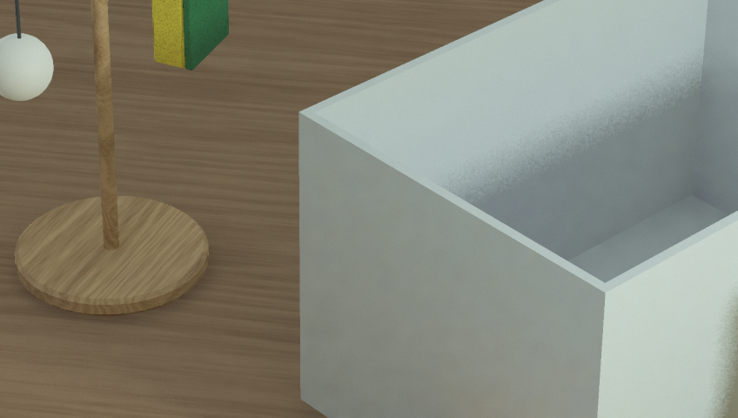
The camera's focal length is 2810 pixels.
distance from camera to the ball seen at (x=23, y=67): 177 centimetres.
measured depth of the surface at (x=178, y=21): 194 centimetres.
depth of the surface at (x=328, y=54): 223 centimetres.
